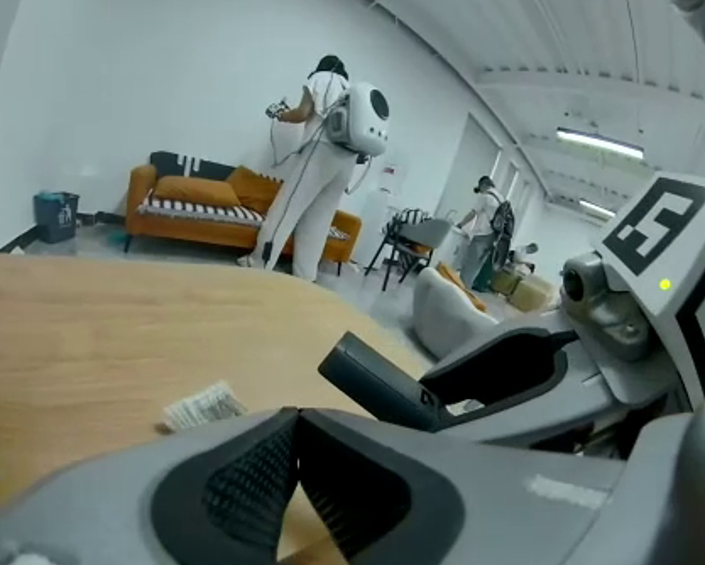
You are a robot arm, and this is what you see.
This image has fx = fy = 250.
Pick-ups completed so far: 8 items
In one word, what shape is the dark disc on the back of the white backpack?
round
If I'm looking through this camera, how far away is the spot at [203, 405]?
18 centimeters.
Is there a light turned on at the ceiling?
Yes, a ceiling light is on.
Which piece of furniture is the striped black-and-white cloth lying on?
the orange sofa
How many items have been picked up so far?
8 items
